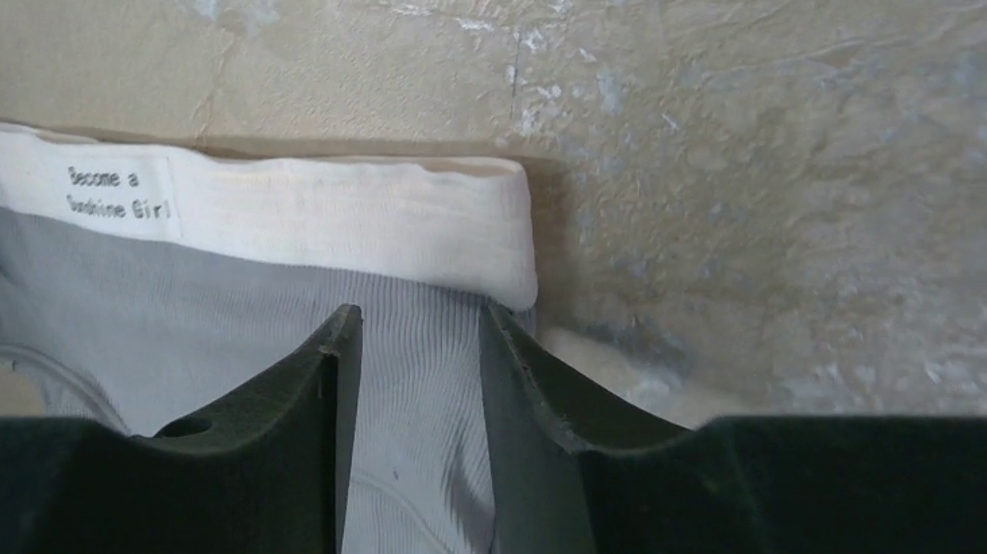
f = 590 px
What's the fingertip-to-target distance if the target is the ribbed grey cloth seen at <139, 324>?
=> Approx. 15.2 cm
